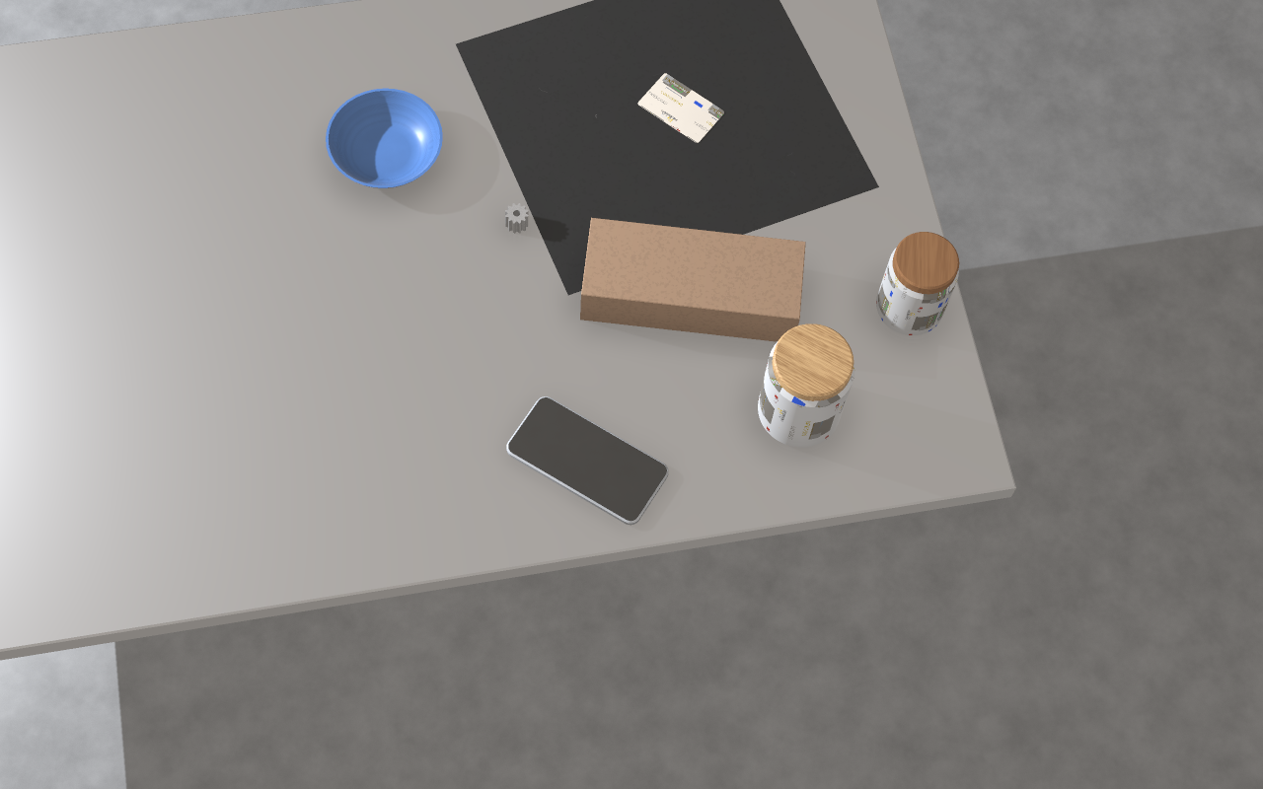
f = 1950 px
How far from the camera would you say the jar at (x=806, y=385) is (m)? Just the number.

1.95

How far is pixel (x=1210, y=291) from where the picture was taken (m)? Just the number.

2.86

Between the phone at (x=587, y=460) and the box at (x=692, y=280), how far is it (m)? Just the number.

0.22

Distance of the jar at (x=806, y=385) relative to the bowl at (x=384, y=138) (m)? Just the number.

0.59

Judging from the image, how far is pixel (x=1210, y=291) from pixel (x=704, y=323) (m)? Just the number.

1.08

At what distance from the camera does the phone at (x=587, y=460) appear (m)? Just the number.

2.04

